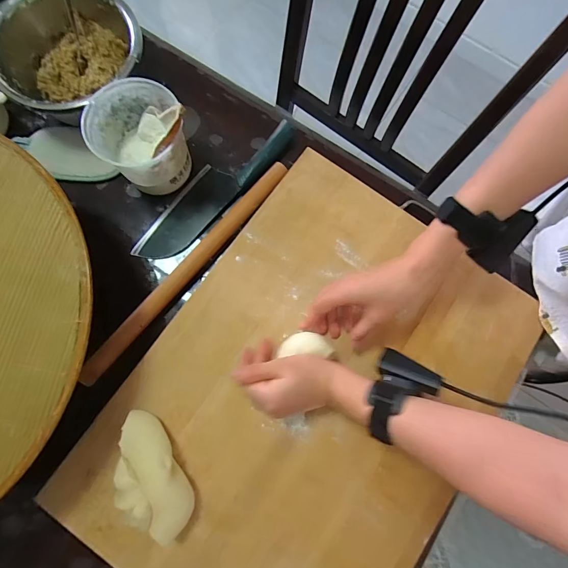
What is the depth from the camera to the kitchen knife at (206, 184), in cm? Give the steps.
Edges: (143, 258), (287, 120)
Real span parallel to the image plane ≈ 29.2 cm
Span in pixels = √((287 - 143)² + (258 - 120)²) = 199 px
Focal length ≈ 350 px
Distance = focal length · real span / span in pixels = 350 · 29.2 / 199 = 51.4 cm
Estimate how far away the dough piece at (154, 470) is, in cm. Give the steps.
Edges: (126, 416), (180, 533)
Real span parallel to the image plane ≈ 14.4 cm
Span in pixels = √((180 - 126)² + (533 - 416)²) = 129 px
Distance = focal length · real span / span in pixels = 350 · 14.4 / 129 = 39.1 cm
